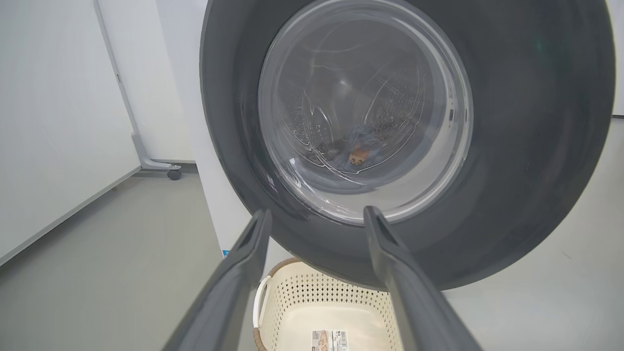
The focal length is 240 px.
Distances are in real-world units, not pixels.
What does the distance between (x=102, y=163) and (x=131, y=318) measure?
603 millimetres

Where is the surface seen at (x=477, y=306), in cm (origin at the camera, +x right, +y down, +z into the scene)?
(42.2, 30.7, 59.2)

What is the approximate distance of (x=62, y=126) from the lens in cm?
69.3

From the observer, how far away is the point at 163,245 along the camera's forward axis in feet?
2.465

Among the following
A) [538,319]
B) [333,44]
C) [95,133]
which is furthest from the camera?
[95,133]

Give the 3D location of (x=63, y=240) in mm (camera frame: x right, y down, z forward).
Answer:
(-838, 179, 754)

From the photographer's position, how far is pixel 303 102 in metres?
0.433

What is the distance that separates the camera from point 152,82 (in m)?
0.876

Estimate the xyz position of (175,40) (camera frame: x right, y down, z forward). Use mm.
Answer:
(-216, -231, 363)

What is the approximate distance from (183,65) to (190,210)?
664 millimetres

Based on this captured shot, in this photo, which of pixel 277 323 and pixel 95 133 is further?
pixel 95 133

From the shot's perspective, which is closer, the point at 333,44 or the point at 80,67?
the point at 333,44

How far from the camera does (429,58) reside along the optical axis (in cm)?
35.9

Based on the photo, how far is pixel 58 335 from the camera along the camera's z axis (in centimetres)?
49.8

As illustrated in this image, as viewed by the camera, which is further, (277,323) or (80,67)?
(80,67)

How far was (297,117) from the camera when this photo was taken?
1.454ft

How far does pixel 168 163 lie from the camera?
1.064 metres

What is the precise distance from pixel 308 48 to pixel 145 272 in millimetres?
720

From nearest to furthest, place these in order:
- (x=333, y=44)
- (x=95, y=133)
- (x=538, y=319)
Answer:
(x=333, y=44) → (x=538, y=319) → (x=95, y=133)

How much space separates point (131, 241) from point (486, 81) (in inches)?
39.45

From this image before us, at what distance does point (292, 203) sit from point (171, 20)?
0.350 m

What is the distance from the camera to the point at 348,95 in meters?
0.423

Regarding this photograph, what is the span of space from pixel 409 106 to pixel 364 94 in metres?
0.079
